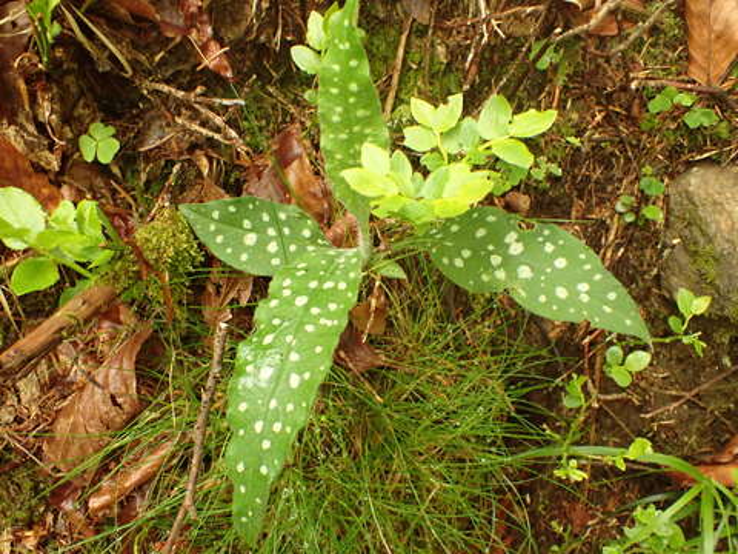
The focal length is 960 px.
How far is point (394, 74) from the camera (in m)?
0.422
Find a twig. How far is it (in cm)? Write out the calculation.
Position in the image: (191, 94)
Opposite edges: (139, 83), (243, 105)
Size in pixels = sqrt((243 - 139)**2 + (105 - 83)**2) = 106 px
Physical size ~ 4.5 cm
Distance = focal length * physical size / size in pixels = 960 * 4.5 / 106 = 40.8 cm
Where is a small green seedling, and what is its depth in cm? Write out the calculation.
Position in the image: (688, 313)
Opposite edges: (688, 290), (695, 353)
Size in pixels = sqrt((695 - 688)**2 + (353 - 290)**2) = 63 px
Physical size ~ 2.6 cm
Distance = focal length * physical size / size in pixels = 960 * 2.6 / 63 = 39.6 cm
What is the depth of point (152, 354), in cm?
40.5
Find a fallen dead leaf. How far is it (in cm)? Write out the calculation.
Position in the image: (97, 407)
Opposite edges: (56, 465), (151, 330)
Size in pixels = sqrt((151 - 56)**2 + (465 - 330)**2) = 165 px
Physical size ~ 6.8 cm
Distance = focal length * physical size / size in pixels = 960 * 6.8 / 165 = 39.6 cm
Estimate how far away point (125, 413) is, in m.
0.399
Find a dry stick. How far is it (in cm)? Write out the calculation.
Position in the image: (397, 68)
Opposite edges: (386, 119), (409, 16)
Size in pixels = sqrt((409 - 386)**2 + (119 - 16)**2) = 106 px
Physical size ~ 4.6 cm
Distance = focal length * physical size / size in pixels = 960 * 4.6 / 106 = 41.7 cm
